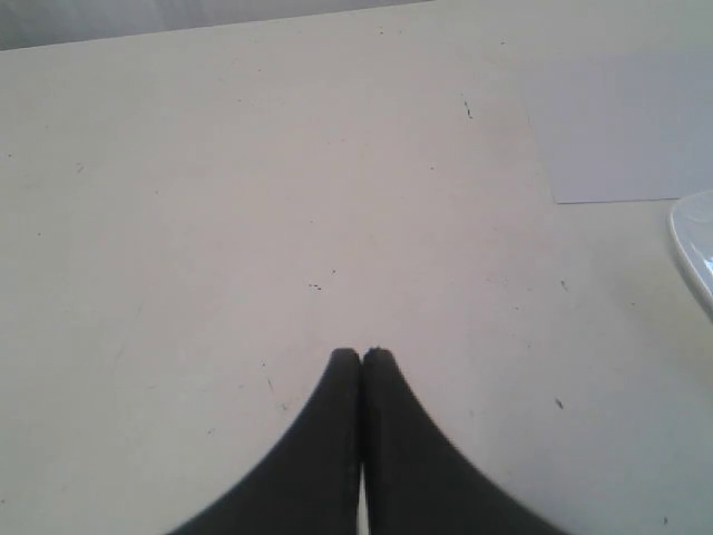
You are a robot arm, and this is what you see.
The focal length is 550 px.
Taking depth into account, what's the distance between the paper near (635, 127) and pixel (687, 457)? A rough figure will do.
Answer: ~25 cm
Distance from camera to the paper near (635, 127): does it exceed 20 cm?
Answer: Yes
From this vantage point, how far off is pixel (687, 457)? A rough figure will do.
Answer: ~22 cm
Depth reading at pixel (399, 502)? A rough figure will do.
Answer: ~7 cm
How far is pixel (428, 331) from pixel (431, 381)? A rough figure will do.
Answer: ~3 cm
Estimate the real-world distance between pixel (399, 502) and pixel (437, 192). A rough figure will do.
Answer: ~32 cm
Pixel (453, 437) is how far from pixel (266, 222)? A rough figure will do.
Answer: ~19 cm
What's the depth to pixel (431, 381)? A rough figure will do.
Answer: ~26 cm
